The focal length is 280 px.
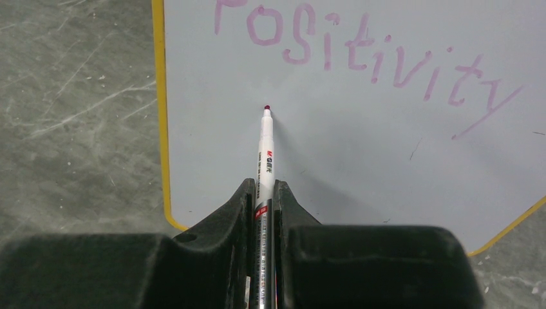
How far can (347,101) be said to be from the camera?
7.38 inches

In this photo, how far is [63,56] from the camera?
0.31 m

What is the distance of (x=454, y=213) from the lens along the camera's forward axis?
268 mm

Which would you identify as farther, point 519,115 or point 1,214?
point 1,214

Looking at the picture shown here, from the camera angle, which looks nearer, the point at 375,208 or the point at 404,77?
the point at 404,77

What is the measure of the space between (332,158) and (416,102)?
71mm

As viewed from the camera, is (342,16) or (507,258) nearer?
(342,16)

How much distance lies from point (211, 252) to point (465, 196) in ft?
0.87

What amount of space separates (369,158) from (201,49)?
146 mm

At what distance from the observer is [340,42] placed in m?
0.16

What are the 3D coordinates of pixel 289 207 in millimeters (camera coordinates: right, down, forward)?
(4, 20, 106)

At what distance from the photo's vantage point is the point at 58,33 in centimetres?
31.9

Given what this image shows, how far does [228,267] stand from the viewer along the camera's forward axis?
8.1 centimetres

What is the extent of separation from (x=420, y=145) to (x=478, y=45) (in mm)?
77

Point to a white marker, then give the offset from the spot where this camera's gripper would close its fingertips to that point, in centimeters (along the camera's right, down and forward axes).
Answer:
(265, 148), offset (-0.1, -2.2, 0.7)

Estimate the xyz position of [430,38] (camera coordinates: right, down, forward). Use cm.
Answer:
(8.8, -6.7, 16.1)

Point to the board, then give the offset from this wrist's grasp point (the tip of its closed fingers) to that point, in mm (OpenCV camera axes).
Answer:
(335, 154), offset (50, -18, 69)

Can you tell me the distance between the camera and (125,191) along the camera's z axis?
293 millimetres

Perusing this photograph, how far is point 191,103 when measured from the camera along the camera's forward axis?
7.34 inches
